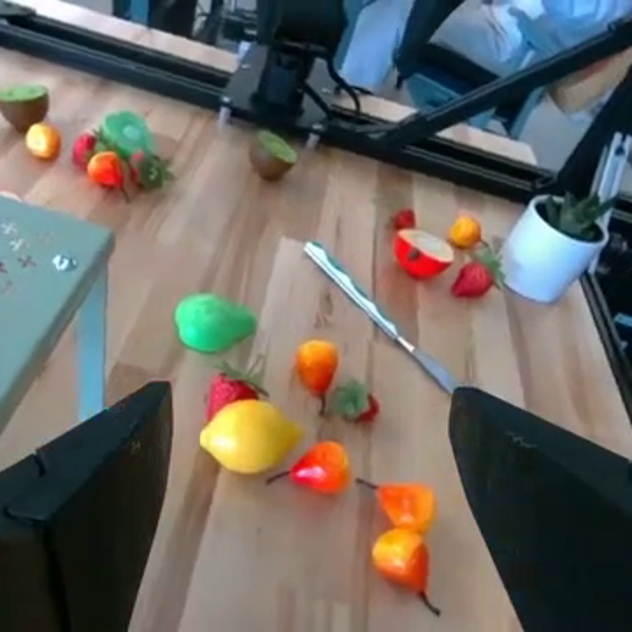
- how far to strafe and how far to raise or lower to aim at the yellow lemon @ (250, 436)
[centimetres] Answer in a sentence.
- For the TCP to aim directly at the yellow lemon @ (250, 436), the required in-plane correction is 1.6 centimeters to the left and 12.1 centimeters down.
- How much lateral travel brings the tool tip in line with the silver knife @ (329, 264), in centimetres? Answer in a sentence.
- Relative to the jaws, the side-to-side position of the silver knife @ (329, 264) is 4.9 centimeters to the right.
- What depth would a depth sensor at the camera report for the yellow lemon @ (250, 436), in centimetres? Answer in a sentence.
- The z-distance from the camera to the yellow lemon @ (250, 436) is 33.0 centimeters.
- Distance from the jaw tips to the silver knife @ (329, 264) along the approach axis, in centimetres? Answer in a sentence.
- Depth-wise, along the approach, the silver knife @ (329, 264) lies in front of the fingers by 39.1 centimeters.
